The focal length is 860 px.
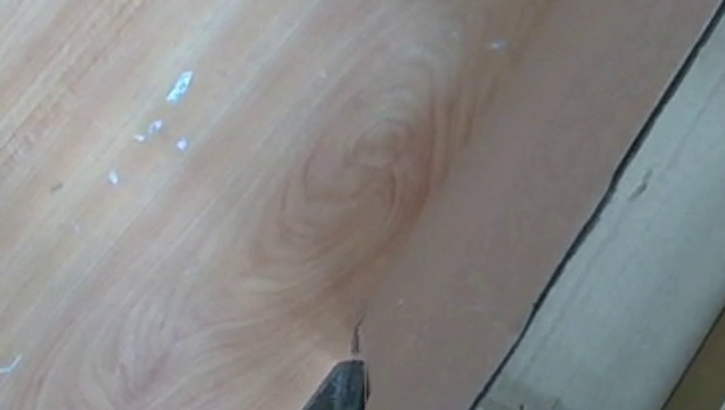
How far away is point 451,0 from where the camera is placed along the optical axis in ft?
0.714

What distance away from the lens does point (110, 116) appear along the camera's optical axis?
21.1 cm

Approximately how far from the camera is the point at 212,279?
8.41 inches

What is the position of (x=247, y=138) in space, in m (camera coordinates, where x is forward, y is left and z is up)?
(0.214, 0.028, 0.016)

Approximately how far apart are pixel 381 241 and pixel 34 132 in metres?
0.087

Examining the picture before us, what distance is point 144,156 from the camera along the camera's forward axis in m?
0.212

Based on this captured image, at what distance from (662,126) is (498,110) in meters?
0.048

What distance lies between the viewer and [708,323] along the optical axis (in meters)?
0.222

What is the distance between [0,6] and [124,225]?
58mm

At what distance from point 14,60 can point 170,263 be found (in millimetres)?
60

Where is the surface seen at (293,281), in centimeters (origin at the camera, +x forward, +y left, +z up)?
(21.5, 1.7, -1.9)

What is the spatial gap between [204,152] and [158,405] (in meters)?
0.064

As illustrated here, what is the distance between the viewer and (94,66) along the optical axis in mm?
211

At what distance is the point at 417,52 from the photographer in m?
0.217

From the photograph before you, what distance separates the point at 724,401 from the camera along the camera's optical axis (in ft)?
0.678

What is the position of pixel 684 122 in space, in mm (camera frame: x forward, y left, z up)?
(221, -83, 21)

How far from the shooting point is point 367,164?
0.217 metres

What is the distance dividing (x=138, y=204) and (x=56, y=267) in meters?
0.025
